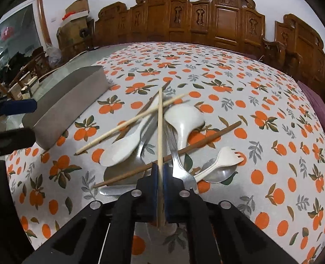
(1) The metal fork at <178, 160> or the surface at <162, 47>: which one is farther away from the camera?
Solution: the surface at <162, 47>
(2) Which of the light wooden chopstick at <160, 127> and the white spork at <223, 160> is the camera farther from?
Solution: the light wooden chopstick
(3) Identify the one closer to the camera: the surface at <168, 94> or the surface at <191, 187>.
Solution: the surface at <191, 187>
(4) I'm wondering how far the light wooden chopstick at <160, 127> is from the white spork at <223, 160>.
Solution: 8 cm
(5) What's the camera depth reading for the surface at <249, 72>?
Solution: 30 cm
